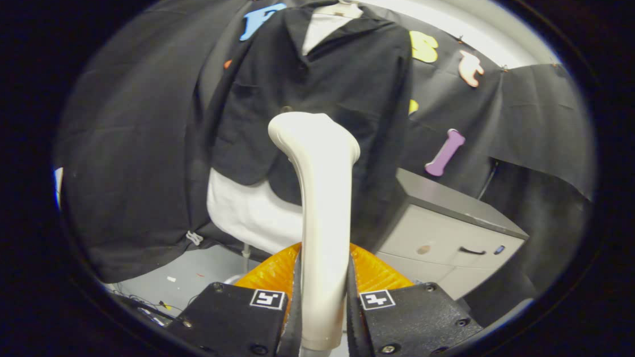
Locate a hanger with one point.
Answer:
[341, 9]

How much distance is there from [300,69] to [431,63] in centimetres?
76.9

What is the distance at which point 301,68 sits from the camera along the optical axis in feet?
1.054

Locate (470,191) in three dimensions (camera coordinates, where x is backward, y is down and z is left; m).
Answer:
(-0.763, 0.100, -0.862)

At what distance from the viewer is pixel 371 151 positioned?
37.4 cm

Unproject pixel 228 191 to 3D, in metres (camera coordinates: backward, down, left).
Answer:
(-0.390, 0.037, 0.209)

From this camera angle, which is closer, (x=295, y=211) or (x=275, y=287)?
(x=275, y=287)

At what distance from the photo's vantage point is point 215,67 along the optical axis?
0.658 metres

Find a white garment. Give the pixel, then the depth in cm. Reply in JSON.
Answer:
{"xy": [249, 214], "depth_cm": 39.4}

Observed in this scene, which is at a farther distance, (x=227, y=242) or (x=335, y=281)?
(x=227, y=242)

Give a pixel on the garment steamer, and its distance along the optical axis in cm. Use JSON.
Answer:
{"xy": [321, 203], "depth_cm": 12.6}

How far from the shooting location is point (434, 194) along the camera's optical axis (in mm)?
370

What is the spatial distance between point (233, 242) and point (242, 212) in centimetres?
108.0

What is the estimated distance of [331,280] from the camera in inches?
3.85

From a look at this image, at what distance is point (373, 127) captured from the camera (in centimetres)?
34.2

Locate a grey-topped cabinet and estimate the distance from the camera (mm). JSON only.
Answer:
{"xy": [447, 226], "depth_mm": 312}

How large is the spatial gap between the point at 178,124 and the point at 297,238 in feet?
2.793

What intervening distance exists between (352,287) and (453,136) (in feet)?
3.245

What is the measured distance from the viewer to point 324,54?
0.310 m

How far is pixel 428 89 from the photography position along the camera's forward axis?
2.136ft

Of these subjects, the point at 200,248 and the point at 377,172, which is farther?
the point at 200,248

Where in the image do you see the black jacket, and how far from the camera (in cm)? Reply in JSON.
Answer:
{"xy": [345, 84], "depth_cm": 32.6}
